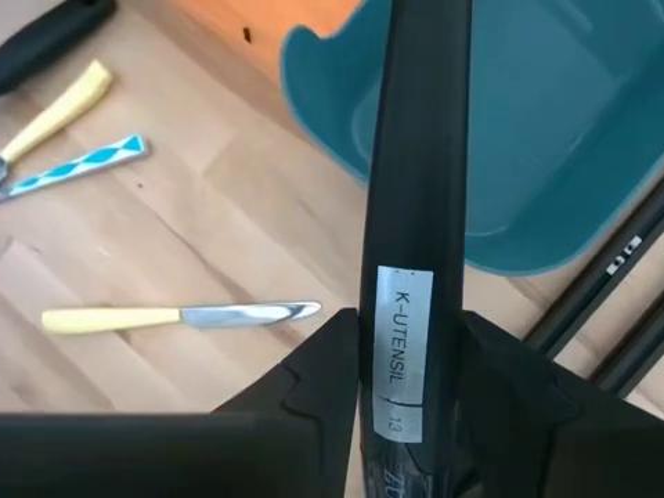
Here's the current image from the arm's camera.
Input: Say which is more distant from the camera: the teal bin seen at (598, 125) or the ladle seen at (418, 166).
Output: The teal bin.
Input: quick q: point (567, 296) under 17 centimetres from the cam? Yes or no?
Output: No.
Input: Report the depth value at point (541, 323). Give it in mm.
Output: Roughly 312 millimetres.
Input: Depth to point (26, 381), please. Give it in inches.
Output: Roughly 15.0 inches.
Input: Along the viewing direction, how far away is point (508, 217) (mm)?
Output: Roughly 316 millimetres.
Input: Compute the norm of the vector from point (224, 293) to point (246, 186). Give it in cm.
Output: Roughly 8.6 centimetres.
